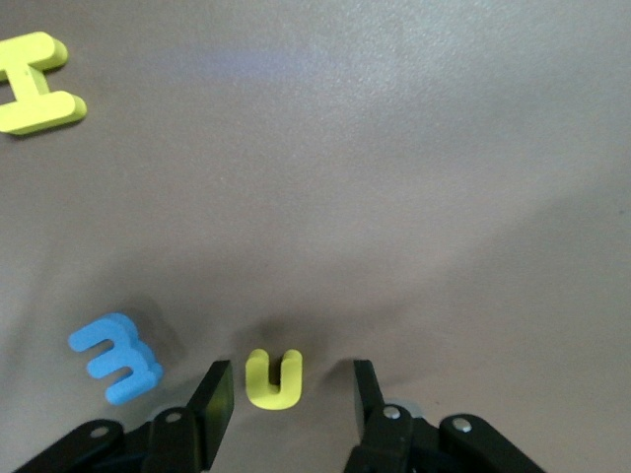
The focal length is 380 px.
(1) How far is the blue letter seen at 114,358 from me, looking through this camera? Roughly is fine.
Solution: The z-distance from the camera to the blue letter seen at 114,358 is 16 centimeters.
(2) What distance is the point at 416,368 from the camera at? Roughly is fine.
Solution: The point at 416,368 has a depth from the camera of 17 centimeters.
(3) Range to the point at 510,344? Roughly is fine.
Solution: The point at 510,344 has a depth from the camera of 16 centimeters.
